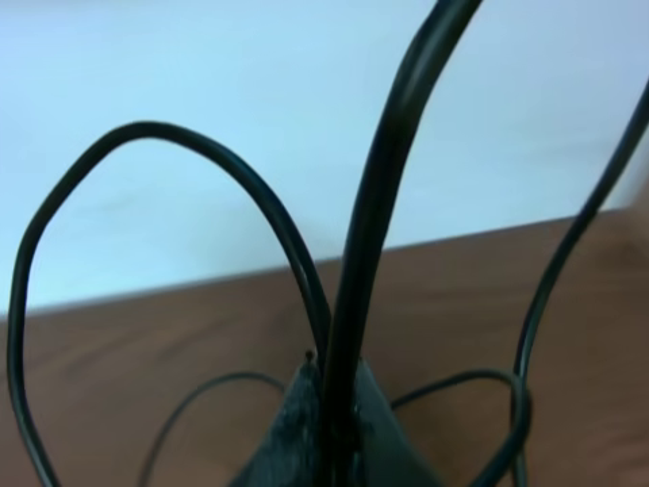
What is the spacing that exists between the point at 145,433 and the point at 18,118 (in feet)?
1.08

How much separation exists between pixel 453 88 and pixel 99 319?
19.44 inches

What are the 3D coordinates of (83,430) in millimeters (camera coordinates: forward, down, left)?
(445, 192, 247)

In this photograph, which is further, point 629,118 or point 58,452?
point 629,118

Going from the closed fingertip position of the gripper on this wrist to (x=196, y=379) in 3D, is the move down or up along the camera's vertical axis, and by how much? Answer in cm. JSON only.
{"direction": "down", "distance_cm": 11.6}

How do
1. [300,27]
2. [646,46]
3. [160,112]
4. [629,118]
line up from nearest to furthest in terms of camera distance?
1. [300,27]
2. [160,112]
3. [646,46]
4. [629,118]

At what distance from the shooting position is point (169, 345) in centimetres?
51.2

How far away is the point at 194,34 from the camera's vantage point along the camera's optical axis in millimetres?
381

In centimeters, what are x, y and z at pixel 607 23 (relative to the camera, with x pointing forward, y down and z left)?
(43.9, -22.2, -28.7)

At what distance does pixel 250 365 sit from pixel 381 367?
14.6 cm

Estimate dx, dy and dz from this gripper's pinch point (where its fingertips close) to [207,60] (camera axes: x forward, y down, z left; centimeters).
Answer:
(30.3, -20.1, 10.6)

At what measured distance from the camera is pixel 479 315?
52.7cm

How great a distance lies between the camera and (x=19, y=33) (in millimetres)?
358

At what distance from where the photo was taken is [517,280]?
564 millimetres

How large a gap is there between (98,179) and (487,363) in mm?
468

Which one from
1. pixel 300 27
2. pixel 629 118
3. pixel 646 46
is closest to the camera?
pixel 300 27

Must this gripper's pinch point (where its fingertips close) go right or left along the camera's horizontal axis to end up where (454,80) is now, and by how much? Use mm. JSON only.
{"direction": "right", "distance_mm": 136}

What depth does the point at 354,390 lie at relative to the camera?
82 mm

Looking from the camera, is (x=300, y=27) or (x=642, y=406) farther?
(x=642, y=406)

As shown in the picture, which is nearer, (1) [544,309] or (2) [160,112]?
(2) [160,112]

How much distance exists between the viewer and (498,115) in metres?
0.50

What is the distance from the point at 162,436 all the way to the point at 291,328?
0.18m

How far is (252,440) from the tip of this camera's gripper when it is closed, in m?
0.39

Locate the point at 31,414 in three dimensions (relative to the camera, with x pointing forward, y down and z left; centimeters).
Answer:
(45.6, 18.0, 30.7)

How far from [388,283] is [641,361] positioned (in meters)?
0.29

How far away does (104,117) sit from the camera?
1.374ft

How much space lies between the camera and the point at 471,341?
504 mm
